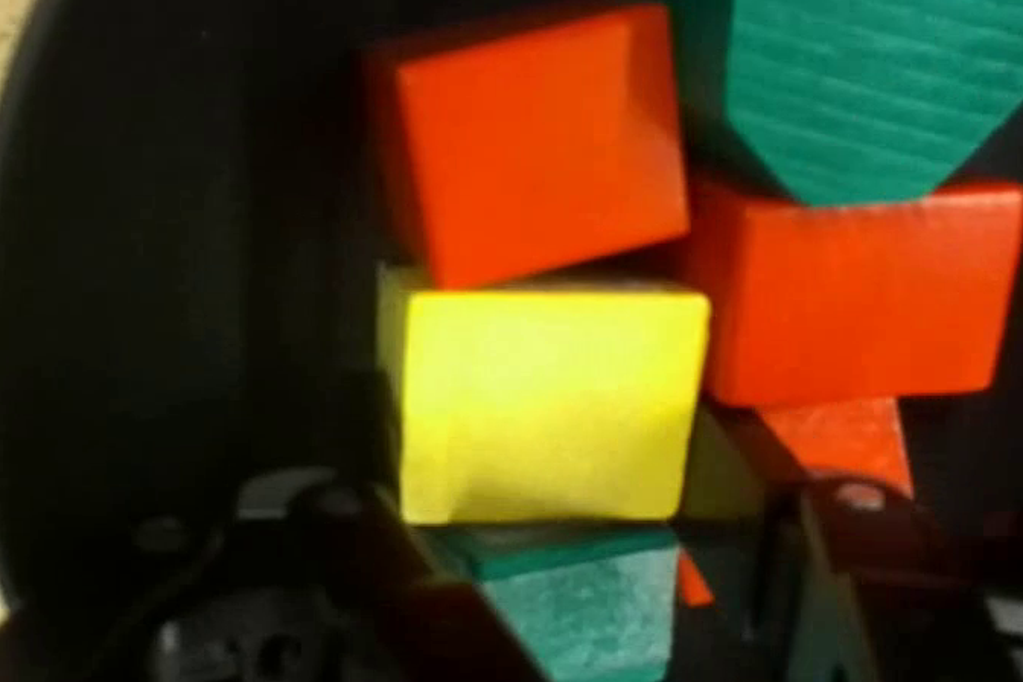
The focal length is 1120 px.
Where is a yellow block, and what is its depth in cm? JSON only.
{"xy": [551, 404], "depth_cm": 13.8}
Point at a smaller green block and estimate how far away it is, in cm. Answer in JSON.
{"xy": [588, 621], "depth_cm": 14.3}
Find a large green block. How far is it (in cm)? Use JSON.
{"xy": [877, 35], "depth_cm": 11.6}
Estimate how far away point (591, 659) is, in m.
0.145
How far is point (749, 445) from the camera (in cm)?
14.3
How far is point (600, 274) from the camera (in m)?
0.140
